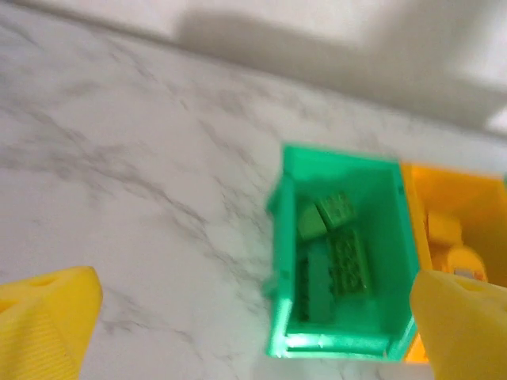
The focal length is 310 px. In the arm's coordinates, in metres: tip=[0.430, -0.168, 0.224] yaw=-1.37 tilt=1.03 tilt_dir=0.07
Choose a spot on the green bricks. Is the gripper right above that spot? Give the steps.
Green bricks: pixel (337, 253)
Going straight down, the gripper lands at: (206, 331)
Error right in the picture ≈ 0.124 m
Error up in the picture ≈ 0.074 m
Picture right, in the arm's axes = (cos(yaw), sin(yaw)) = (cos(-1.37), sin(-1.37)) = (0.199, -0.980)
Picture up, in the arm's axes = (-sin(yaw), cos(yaw)) = (0.980, 0.199)
Move = error right × picture right + error up × picture up = 0.124 × (0.199, -0.980) + 0.074 × (0.980, 0.199) = (0.097, -0.107) m
Target = tip + move = (0.430, -0.168) + (0.097, -0.107) = (0.527, -0.275) m
Length of the move = √(0.097² + (-0.107)²) = 0.144 m
Lined up (within 0.02 m)? 0.144 ≥ 0.02, so no
